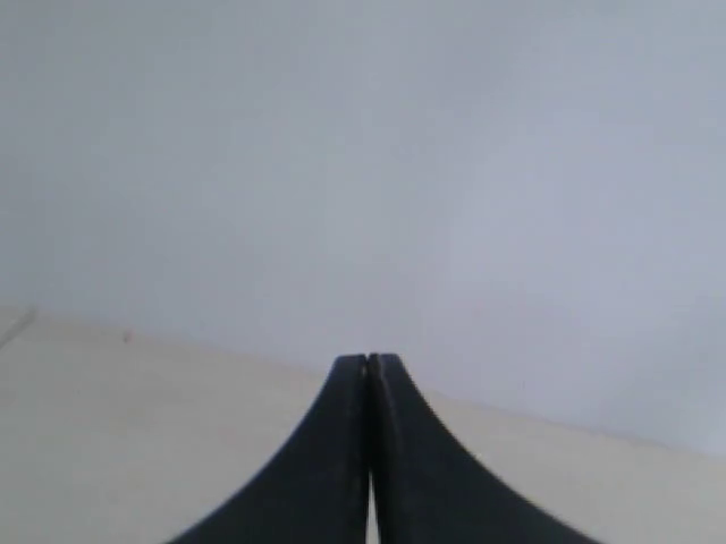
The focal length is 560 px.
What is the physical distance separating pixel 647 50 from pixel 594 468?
0.452 metres

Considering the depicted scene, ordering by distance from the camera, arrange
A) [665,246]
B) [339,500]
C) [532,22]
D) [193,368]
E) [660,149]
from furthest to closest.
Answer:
[193,368]
[665,246]
[660,149]
[532,22]
[339,500]

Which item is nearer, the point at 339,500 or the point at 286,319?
the point at 339,500

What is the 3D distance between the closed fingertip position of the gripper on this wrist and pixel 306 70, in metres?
0.455

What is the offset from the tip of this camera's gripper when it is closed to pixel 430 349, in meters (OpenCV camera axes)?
(0.082, 0.092, 0.552)

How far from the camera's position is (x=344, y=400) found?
3.69 inches

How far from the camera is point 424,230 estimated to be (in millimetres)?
603

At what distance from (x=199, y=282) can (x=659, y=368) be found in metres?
0.549

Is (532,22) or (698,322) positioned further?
(698,322)

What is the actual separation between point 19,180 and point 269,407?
36.1 cm

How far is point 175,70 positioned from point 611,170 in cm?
43.9

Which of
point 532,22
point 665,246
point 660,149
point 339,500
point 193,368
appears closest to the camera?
point 339,500

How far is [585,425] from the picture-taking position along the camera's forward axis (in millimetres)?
709

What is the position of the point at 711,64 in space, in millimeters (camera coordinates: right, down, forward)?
(321, -168, 517)

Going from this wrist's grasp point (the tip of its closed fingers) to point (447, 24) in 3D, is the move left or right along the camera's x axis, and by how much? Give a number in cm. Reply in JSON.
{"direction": "right", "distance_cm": 7.5}

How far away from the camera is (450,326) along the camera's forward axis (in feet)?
2.155

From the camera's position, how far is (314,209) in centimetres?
59.5

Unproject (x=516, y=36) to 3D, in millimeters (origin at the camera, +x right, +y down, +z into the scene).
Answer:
(139, -188, 503)

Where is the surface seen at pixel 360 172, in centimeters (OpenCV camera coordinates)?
(-0.1, -7.6, 57.3)

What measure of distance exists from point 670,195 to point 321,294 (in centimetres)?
38.3

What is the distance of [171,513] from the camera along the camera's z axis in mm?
472

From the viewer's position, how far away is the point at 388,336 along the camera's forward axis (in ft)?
2.187

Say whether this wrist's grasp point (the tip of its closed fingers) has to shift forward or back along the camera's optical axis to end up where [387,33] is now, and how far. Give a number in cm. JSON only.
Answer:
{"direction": "forward", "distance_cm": 38.7}

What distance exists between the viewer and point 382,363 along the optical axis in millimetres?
111

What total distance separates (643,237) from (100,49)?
57.4 cm

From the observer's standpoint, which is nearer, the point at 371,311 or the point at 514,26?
the point at 514,26

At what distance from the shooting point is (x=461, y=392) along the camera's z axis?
0.697 m
